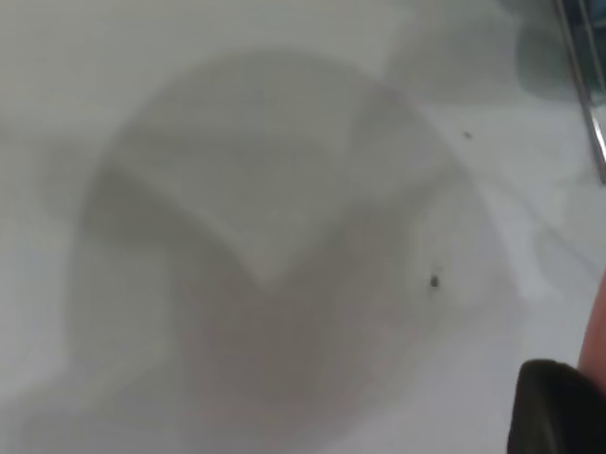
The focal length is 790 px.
1. If you measured straight from the spot at pixel (601,239) to the spot at pixel (535,94) with a ruler, what would you get? Give it in cm. Leave out the unit.
8.1
2. Quick one: the spot at pixel (535,94) nearer the lens than the spot at pixel (450,288)?
Nope.
3. whats closer to the camera the spot at pixel (339,57) or the spot at pixel (601,239)
spot at pixel (339,57)
4. How far is the spot at pixel (5,169) away from the spot at pixel (450,288)? Give it in cm. Leave out the unit.
17.4
5. Compute the depth of the spot at pixel (5,169) in camera coordinates. Give it in cm. Leave out the unit.
18.7
6. Please verify whether the lens is less than 20 cm from the spot at pixel (405,321).
Nope.
